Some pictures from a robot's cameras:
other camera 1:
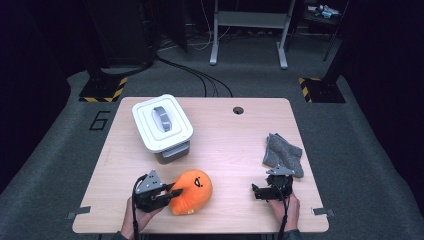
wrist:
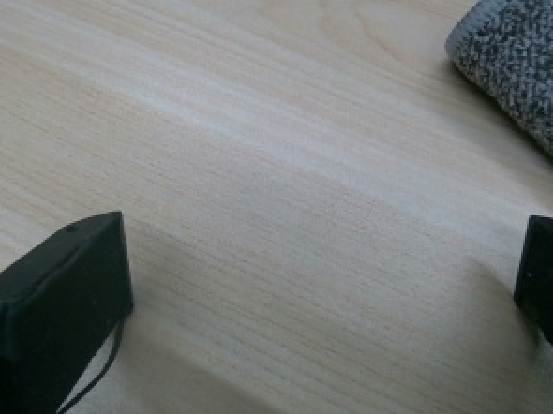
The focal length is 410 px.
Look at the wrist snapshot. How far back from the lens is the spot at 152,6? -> around 14.2cm
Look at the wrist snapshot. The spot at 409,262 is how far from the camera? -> around 10.0cm
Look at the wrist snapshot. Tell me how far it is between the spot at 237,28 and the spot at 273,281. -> around 8.8cm
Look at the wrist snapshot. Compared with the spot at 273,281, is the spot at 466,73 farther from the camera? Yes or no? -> yes
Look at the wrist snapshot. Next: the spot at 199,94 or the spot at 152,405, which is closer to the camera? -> the spot at 152,405
